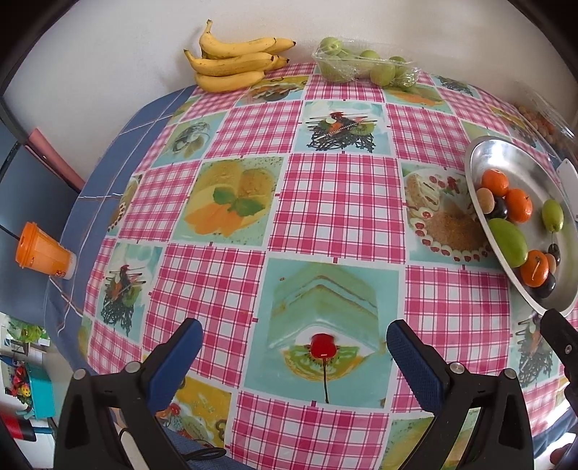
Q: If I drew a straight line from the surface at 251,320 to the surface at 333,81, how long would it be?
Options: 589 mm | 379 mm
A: 379 mm
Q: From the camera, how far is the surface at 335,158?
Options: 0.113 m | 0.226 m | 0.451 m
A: 0.226 m
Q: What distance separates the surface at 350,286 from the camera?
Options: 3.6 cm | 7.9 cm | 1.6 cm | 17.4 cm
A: 17.4 cm
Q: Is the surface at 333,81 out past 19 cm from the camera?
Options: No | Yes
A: Yes
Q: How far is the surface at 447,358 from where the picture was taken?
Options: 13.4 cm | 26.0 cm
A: 13.4 cm
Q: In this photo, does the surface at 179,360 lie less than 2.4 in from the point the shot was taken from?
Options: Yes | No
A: No
